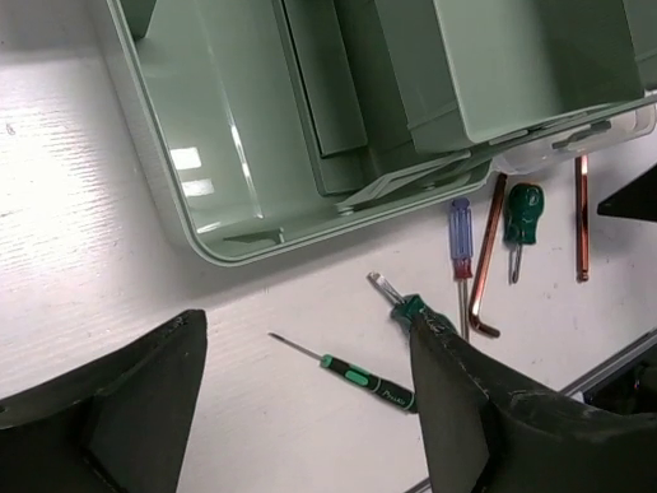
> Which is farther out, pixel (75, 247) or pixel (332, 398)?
pixel (332, 398)
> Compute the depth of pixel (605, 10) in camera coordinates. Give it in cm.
about 30.2 cm
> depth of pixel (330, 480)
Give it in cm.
about 38.1 cm
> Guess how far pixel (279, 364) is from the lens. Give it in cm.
about 37.0 cm
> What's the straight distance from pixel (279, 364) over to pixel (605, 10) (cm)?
about 31.2 cm
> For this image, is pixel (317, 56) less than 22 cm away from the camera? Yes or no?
no
